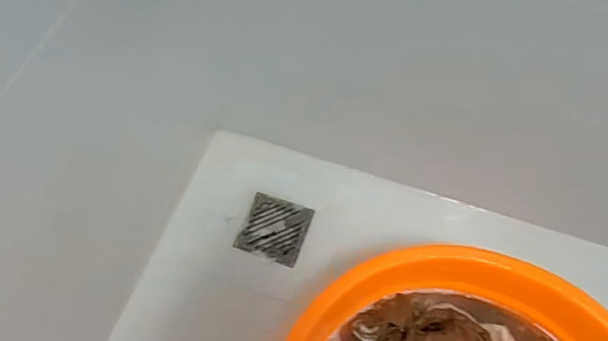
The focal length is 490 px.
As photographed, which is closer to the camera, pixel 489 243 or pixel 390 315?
pixel 390 315

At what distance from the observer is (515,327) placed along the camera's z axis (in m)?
0.568

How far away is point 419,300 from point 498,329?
0.096 metres

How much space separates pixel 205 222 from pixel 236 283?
0.324ft

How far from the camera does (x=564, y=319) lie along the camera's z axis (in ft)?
1.827

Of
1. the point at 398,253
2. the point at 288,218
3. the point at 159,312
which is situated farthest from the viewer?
the point at 288,218

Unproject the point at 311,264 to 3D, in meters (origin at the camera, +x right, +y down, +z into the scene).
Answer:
(0.011, 0.133, 0.690)

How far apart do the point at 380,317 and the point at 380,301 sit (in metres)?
0.019

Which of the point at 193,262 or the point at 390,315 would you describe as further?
the point at 193,262

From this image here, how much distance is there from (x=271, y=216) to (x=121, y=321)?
9.65 inches

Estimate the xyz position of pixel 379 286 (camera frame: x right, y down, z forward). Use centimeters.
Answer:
(8.8, 13.6, 57.6)

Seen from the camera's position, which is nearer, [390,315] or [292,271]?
[390,315]

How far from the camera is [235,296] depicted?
0.673 meters

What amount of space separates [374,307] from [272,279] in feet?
0.550

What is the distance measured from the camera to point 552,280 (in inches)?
21.32

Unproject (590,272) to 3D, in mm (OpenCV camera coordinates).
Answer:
(428, 153, 733)

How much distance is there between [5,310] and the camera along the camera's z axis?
461mm

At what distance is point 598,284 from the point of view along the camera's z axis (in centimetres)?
72.6

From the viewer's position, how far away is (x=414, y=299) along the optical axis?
582mm

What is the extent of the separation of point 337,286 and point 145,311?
0.277m

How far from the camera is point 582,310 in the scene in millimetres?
539

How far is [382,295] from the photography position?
0.578m

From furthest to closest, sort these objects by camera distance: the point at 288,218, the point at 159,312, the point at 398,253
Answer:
the point at 288,218
the point at 159,312
the point at 398,253
